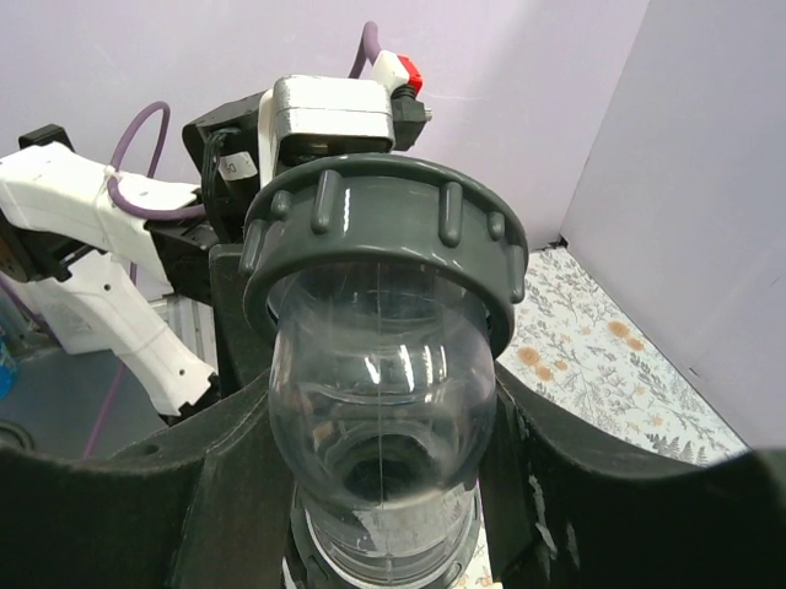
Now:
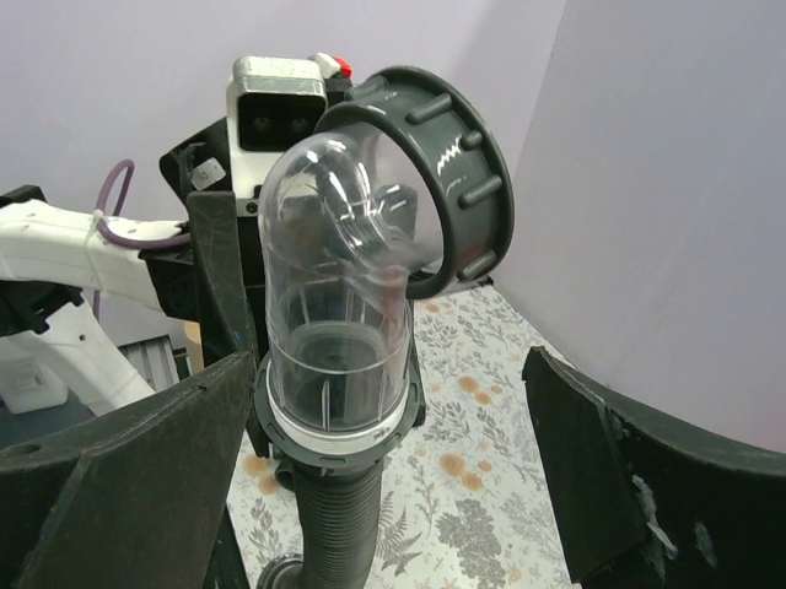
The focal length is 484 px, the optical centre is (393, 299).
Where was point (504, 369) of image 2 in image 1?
[571, 343]
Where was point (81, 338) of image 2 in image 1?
[106, 287]
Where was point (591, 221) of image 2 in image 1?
[692, 179]
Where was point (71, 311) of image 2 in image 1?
[96, 259]
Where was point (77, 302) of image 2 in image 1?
[102, 251]
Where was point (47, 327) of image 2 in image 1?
[69, 275]
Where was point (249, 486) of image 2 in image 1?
hidden
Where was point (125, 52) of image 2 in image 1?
out of view
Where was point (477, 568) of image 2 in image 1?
hidden
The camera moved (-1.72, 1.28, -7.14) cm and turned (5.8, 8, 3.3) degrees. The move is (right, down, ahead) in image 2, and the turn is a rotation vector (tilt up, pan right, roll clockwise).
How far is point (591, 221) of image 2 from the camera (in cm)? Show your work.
Same point in image 1: (692, 179)
Lens distortion: small
Corrected for the turn = (692, 179) rotated by (-5.8, -8, -3.3) degrees = (595, 223)
Disparity in x = 595 − 591 = 4 px, too small to triangulate
Estimated depth ≈ 91.5 cm
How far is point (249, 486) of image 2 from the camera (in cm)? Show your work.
Same point in image 1: hidden, so can't triangulate
Estimated depth ≈ 69.5 cm
